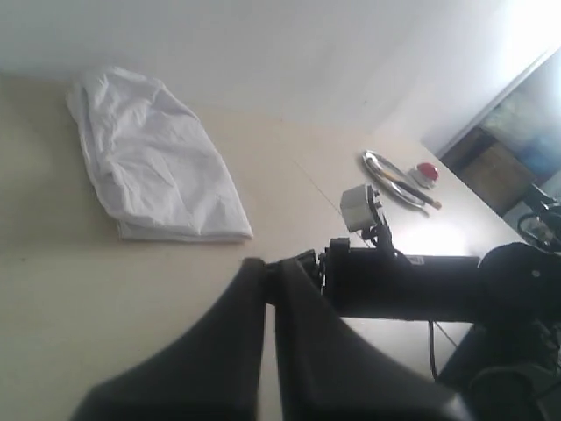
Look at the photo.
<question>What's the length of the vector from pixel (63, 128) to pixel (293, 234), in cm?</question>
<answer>I get 40.0 cm.</answer>
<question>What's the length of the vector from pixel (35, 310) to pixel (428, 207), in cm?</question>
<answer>I get 117.5 cm.</answer>
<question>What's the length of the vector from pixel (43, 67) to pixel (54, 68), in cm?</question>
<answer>I get 1.6 cm.</answer>
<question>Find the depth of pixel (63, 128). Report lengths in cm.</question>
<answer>Looks like 61.4 cm.</answer>
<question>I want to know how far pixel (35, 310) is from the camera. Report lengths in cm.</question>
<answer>40.4 cm from the camera.</answer>
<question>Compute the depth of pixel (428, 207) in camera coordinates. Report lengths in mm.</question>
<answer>1352 mm or so.</answer>
